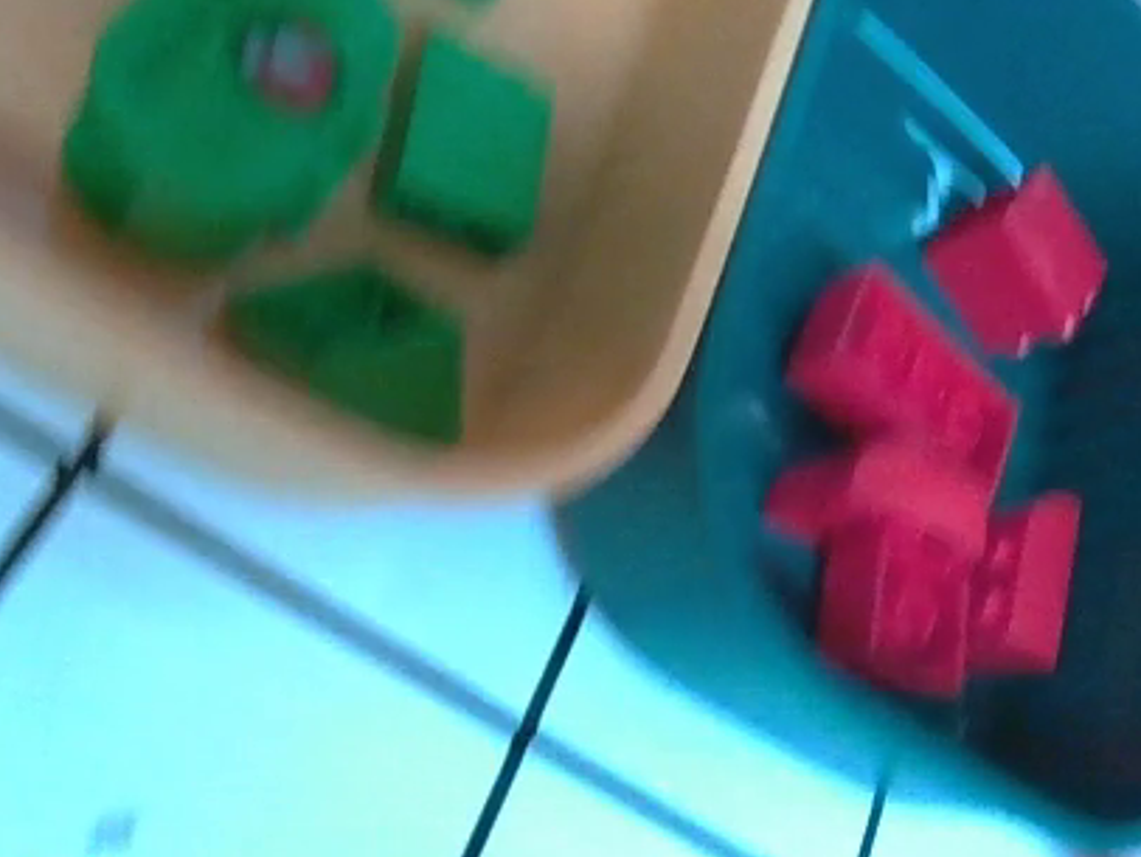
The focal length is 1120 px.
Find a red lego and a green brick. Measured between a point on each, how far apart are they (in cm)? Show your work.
Red lego: at (1018, 259), depth ~ 31.8 cm
Green brick: at (462, 172), depth ~ 22.9 cm
Offset across the image ~ 14.5 cm
Depth offset = 31.8 - 22.9 = 8.9 cm
Total distance = sqrt(offset across the image**2 + depth offset**2) = sqrt(14.5**2 + 8.9**2) = 17.0 cm
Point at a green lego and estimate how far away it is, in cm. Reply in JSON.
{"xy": [237, 91], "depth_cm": 18.6}
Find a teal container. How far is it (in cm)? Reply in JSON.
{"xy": [973, 54], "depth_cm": 33.8}
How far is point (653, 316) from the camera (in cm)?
19.7
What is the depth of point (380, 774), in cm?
21.2
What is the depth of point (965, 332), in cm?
33.9
